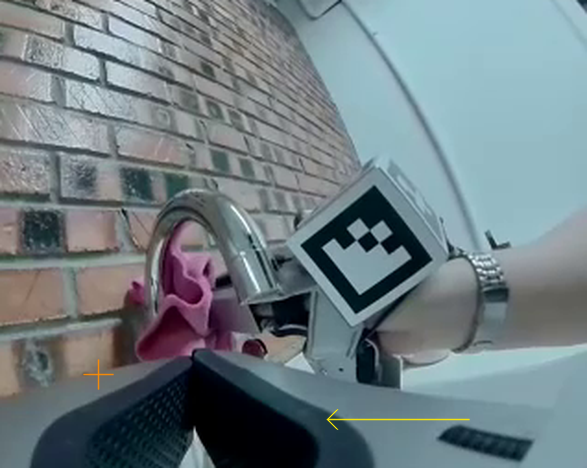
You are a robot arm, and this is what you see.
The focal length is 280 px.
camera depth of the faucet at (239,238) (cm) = 13.4
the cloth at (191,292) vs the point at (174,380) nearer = point at (174,380)
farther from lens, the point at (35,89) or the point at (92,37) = point at (92,37)
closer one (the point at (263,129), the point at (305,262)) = point at (305,262)
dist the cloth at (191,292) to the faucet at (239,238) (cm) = 10.0
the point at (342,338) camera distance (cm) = 17.3
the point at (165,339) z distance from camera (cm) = 19.4
